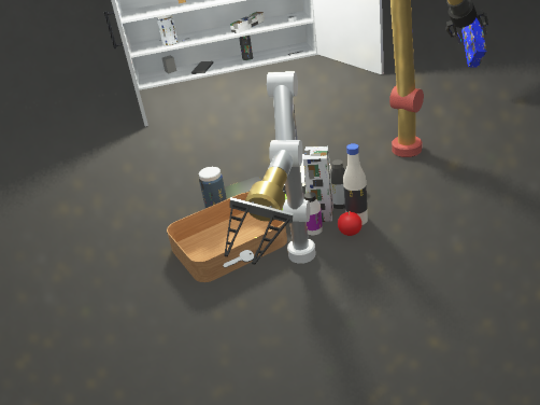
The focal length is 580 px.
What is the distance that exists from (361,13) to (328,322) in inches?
60.62

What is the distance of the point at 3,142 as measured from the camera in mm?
2386

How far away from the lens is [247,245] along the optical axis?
1498 millimetres

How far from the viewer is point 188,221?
5.356ft

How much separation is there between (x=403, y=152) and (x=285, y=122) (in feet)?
2.505

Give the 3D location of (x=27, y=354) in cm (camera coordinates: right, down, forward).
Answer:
(-56.1, 35.2, 135.0)

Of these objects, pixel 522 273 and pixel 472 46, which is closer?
pixel 522 273

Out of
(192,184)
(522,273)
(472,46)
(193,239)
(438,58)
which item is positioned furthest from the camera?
(438,58)

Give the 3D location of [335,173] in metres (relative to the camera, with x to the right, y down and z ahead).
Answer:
(0.182, -0.080, 1.627)

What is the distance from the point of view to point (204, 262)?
4.754 ft

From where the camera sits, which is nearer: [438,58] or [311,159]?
[311,159]

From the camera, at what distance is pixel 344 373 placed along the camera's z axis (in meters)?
1.190

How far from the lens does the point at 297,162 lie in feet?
3.848

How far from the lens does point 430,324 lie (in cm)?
126.9

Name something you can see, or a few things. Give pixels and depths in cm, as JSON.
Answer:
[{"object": "jar", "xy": [212, 186], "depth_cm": 167.2}, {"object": "bin", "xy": [211, 238], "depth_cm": 163.4}, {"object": "bottle", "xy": [338, 184], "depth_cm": 163.3}]

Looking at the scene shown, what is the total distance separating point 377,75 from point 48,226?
145.3 centimetres

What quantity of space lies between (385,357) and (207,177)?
728mm

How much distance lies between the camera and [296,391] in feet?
3.832
